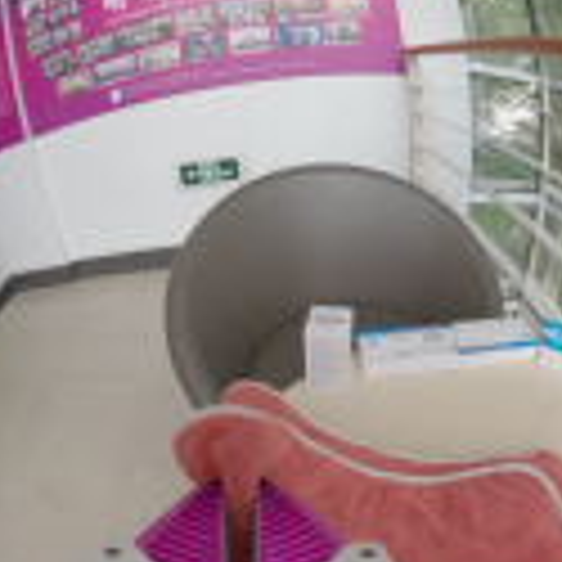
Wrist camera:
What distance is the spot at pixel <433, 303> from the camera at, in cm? 97.0 centimetres
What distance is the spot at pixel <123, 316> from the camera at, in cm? 200.4 centimetres
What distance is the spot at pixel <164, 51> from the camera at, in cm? 178.4 centimetres
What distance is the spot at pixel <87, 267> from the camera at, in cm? 245.3 centimetres
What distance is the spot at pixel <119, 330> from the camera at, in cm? 189.9 centimetres
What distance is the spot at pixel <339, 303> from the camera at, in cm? 103.0 centimetres
